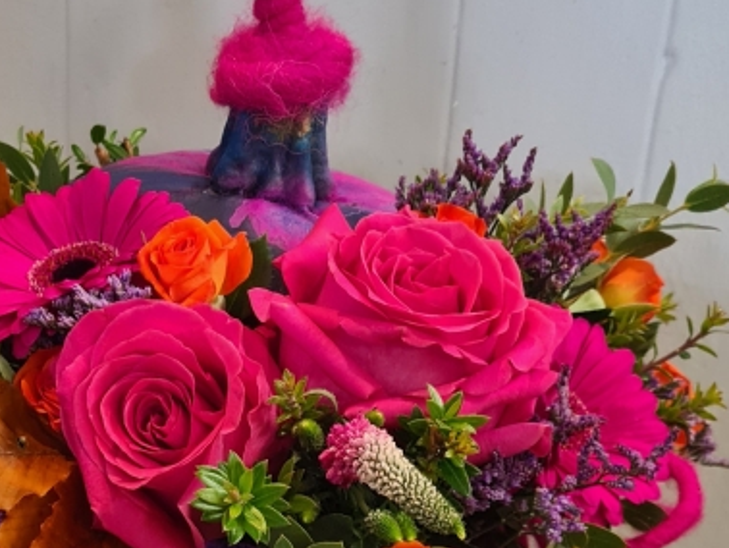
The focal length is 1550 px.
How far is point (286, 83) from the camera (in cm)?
58.8
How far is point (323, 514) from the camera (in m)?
0.515
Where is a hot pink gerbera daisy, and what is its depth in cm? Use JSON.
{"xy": [58, 249], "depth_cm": 54.9}
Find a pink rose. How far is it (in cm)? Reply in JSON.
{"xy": [413, 323], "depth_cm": 48.4}
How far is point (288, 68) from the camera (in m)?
0.589
